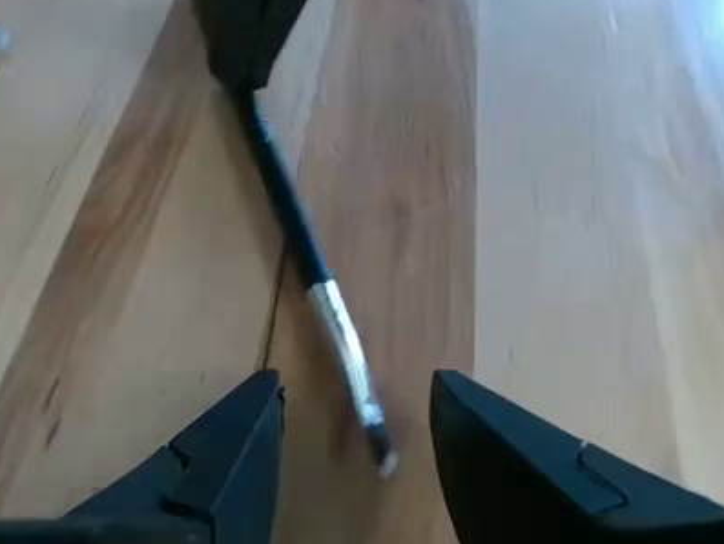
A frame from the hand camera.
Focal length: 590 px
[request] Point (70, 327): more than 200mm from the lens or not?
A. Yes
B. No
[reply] B.
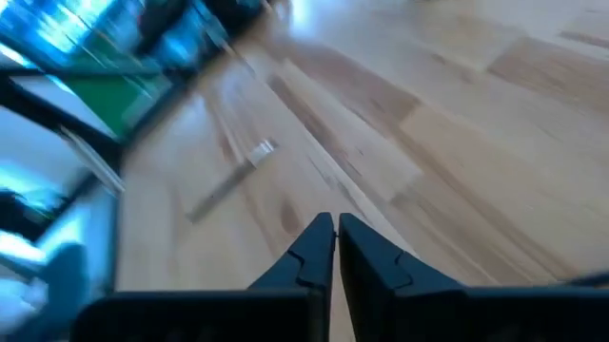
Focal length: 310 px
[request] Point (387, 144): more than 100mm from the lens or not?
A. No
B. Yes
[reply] B.
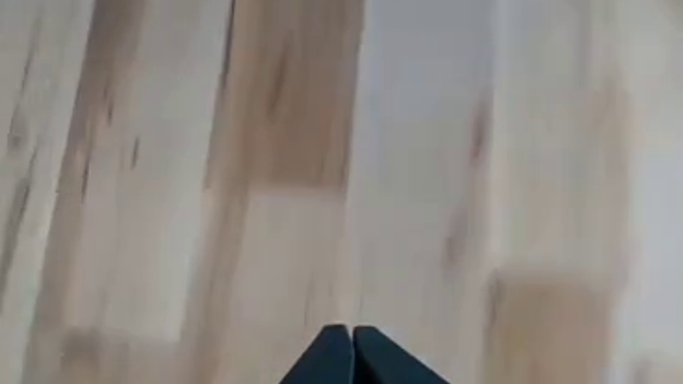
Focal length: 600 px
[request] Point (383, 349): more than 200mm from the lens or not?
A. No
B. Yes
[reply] A.
